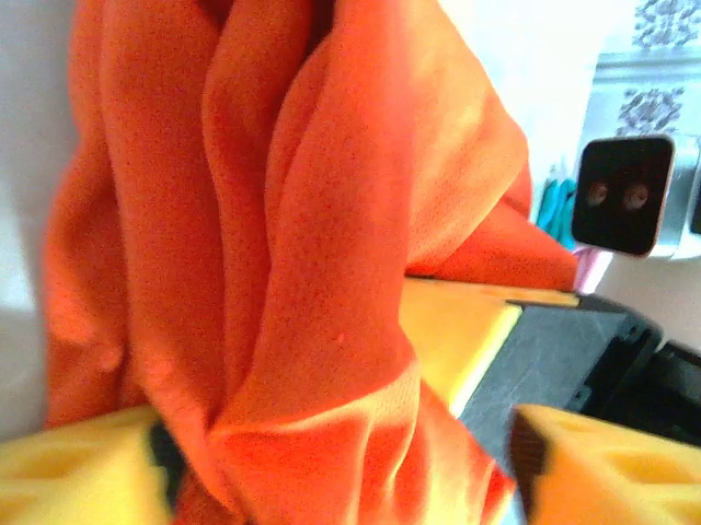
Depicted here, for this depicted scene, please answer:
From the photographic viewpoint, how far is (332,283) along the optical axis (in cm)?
7.5

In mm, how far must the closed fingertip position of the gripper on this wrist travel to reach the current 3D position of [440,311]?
45

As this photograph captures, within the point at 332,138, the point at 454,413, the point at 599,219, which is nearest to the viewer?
the point at 332,138

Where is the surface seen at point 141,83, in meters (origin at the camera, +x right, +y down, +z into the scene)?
(-0.034, -0.031, 0.073)

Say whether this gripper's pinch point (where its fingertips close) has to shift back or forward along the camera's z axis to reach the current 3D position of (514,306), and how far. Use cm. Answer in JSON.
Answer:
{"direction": "forward", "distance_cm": 2.2}

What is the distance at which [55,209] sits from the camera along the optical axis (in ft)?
0.239

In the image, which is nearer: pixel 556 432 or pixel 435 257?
pixel 556 432

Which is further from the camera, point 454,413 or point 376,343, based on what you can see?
point 454,413

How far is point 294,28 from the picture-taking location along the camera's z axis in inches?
3.08

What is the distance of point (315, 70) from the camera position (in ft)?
0.246

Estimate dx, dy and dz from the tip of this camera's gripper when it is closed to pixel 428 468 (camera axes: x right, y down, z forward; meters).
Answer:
(0.020, 0.014, 0.008)

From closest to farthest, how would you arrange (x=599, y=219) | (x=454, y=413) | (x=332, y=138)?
(x=332, y=138) → (x=454, y=413) → (x=599, y=219)

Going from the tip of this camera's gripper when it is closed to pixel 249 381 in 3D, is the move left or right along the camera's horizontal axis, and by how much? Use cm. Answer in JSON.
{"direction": "left", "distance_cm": 1.8}

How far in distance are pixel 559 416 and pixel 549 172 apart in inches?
16.09

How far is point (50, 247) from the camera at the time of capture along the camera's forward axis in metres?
0.073

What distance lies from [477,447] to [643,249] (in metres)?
0.089

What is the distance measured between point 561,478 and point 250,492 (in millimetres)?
56

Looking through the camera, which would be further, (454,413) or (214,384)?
(454,413)

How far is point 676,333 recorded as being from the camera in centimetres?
54.5

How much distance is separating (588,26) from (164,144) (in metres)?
0.545

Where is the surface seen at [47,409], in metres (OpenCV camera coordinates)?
(-0.055, 0.027, 0.079)

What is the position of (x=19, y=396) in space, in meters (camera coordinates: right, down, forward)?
(-0.057, 0.023, 0.075)

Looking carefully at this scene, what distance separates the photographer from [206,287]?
81mm

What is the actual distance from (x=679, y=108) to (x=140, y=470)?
2.458ft

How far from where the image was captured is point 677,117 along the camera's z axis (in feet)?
1.907

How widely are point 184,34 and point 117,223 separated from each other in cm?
3.6

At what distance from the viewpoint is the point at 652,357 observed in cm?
13.6
